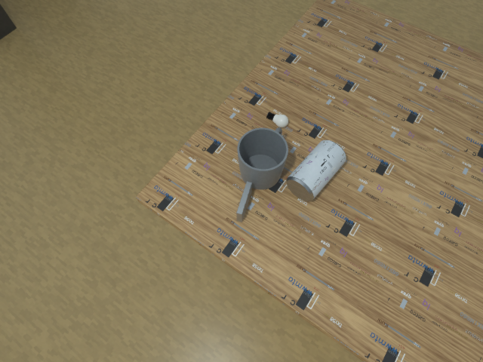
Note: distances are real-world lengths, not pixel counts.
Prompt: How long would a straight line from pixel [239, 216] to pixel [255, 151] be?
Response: approximately 0.158 meters

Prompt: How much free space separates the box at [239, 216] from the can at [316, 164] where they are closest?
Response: approximately 0.070 meters

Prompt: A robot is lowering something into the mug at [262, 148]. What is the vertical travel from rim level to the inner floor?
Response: approximately 0.087 meters

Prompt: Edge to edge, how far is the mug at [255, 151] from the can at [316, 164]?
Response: approximately 0.015 meters

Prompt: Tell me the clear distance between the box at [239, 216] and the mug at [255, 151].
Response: approximately 0.006 meters

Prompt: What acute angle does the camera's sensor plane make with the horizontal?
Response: approximately 27 deg

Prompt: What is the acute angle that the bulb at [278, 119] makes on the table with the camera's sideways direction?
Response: approximately 29 deg

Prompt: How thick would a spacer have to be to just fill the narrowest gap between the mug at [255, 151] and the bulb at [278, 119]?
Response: approximately 0.046 meters

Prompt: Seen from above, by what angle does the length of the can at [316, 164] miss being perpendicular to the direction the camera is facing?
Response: approximately 49 deg

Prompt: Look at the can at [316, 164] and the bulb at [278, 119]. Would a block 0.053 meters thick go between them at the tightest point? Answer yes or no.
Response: yes

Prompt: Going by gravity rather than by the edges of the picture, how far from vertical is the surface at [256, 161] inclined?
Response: approximately 90 deg

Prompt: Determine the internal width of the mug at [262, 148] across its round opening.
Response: approximately 0.090 meters

